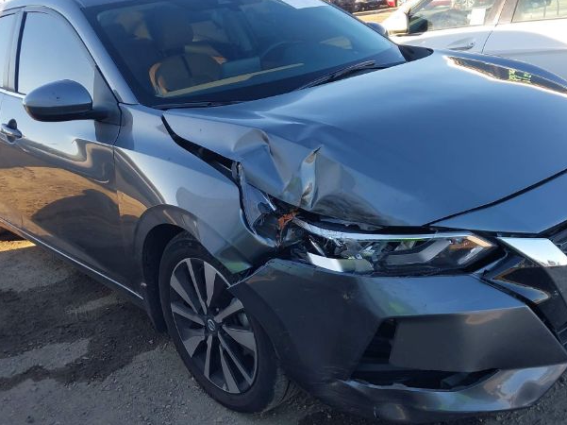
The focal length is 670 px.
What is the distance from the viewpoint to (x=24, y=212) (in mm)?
3925

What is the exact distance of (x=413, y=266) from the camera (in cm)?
207

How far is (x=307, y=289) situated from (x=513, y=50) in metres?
3.42

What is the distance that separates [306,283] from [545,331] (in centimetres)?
76

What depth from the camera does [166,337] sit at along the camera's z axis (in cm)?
347

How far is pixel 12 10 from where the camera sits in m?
4.00

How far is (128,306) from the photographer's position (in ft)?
12.7

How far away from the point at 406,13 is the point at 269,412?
12.6 feet

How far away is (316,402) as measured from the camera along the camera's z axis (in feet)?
9.30

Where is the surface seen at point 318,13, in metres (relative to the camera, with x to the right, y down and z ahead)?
(0.20, -1.13, 3.80)

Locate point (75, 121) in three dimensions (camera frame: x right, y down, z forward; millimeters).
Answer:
(-987, -433, 3189)

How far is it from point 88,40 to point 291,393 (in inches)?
74.2

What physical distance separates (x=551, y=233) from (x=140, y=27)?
86.1 inches

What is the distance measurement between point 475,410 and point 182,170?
53.0 inches

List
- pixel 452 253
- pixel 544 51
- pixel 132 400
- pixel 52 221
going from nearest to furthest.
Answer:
pixel 452 253, pixel 132 400, pixel 52 221, pixel 544 51

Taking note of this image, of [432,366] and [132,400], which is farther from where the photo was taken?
[132,400]

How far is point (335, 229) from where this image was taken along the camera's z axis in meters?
2.15

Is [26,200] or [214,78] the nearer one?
[214,78]

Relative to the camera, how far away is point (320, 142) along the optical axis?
7.62ft

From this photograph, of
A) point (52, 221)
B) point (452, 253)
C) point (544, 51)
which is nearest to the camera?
point (452, 253)

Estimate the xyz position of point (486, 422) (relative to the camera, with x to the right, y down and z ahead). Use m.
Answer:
(0.78, 0.81, 2.59)

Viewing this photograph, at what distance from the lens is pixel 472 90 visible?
2.77 meters

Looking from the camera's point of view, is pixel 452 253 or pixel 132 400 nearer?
pixel 452 253
